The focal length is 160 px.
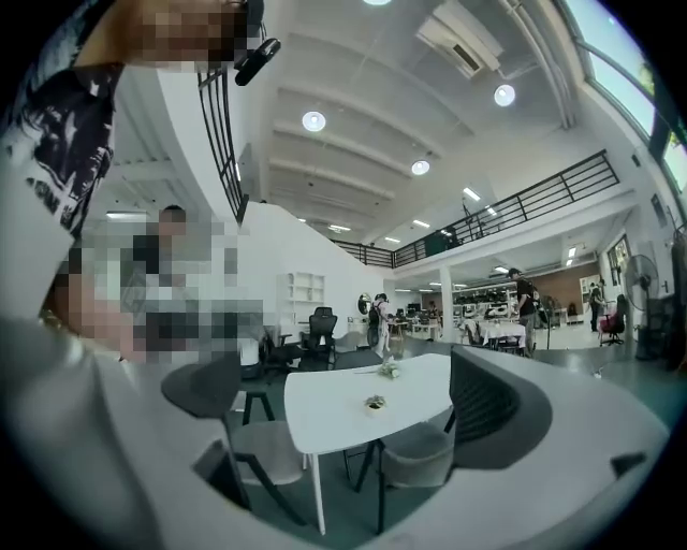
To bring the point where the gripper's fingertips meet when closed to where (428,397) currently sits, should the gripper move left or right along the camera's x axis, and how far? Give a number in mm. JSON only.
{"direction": "right", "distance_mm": 392}

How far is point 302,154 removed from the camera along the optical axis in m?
5.057

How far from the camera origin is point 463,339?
4.214 metres

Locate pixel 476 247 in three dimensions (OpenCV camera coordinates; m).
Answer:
(3.666, -0.611, 3.668)

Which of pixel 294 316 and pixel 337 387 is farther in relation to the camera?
pixel 294 316

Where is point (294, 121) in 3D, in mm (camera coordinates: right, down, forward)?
(-1411, -4426, 3735)

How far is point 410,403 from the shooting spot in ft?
1.757

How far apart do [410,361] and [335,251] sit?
3.609m

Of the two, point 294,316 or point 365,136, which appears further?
point 365,136

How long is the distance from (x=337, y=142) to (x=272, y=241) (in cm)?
382.7

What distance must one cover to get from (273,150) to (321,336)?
620.1cm

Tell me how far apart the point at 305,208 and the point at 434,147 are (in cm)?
632.0

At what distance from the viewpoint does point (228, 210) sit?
2.439 meters

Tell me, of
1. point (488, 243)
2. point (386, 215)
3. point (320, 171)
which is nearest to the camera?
point (488, 243)

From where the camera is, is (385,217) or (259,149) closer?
(259,149)

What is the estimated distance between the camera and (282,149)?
15.734ft

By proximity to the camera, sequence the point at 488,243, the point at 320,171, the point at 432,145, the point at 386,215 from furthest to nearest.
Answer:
the point at 386,215
the point at 320,171
the point at 432,145
the point at 488,243

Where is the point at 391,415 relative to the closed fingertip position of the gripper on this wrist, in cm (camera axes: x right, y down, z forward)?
(19.2, 49.1, 36.6)

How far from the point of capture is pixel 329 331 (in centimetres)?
283.2

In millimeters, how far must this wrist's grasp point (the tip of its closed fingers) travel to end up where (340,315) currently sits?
4106

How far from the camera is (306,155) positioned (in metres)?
5.115

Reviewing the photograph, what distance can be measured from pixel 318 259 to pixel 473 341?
3842mm

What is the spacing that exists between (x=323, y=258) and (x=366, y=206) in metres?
5.020

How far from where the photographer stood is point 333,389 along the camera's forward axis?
704 mm

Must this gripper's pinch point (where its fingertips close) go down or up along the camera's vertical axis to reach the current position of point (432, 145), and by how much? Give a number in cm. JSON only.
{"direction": "up", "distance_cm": 414.1}

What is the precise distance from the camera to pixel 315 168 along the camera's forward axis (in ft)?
18.637

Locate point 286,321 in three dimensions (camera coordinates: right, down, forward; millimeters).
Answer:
(-1213, 1126, 3328)
